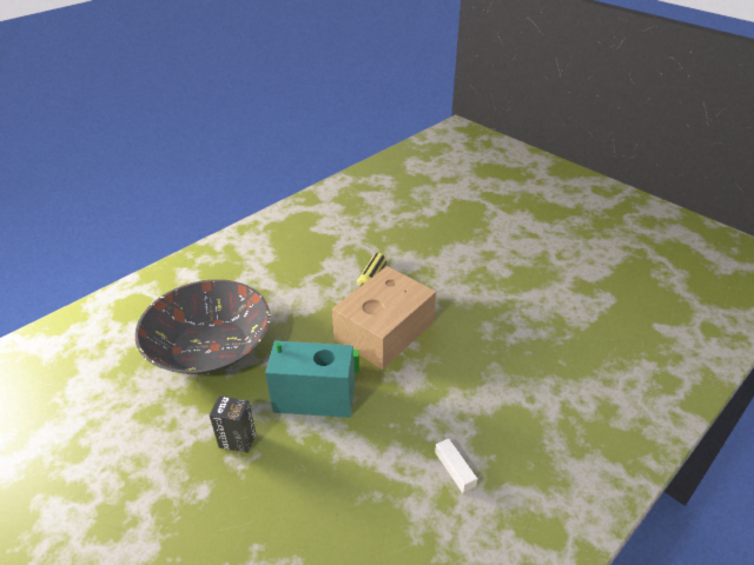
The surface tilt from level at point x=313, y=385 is 90 deg.
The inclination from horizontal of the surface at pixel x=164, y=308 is 53 deg.
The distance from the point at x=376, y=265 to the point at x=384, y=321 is 6.7 inches.
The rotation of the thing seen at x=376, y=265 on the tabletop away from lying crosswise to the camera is 68 deg.
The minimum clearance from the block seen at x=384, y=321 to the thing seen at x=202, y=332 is 3.4 inches.
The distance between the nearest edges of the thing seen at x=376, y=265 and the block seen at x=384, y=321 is 0.9 inches.
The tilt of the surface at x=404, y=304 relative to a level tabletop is 0 deg.
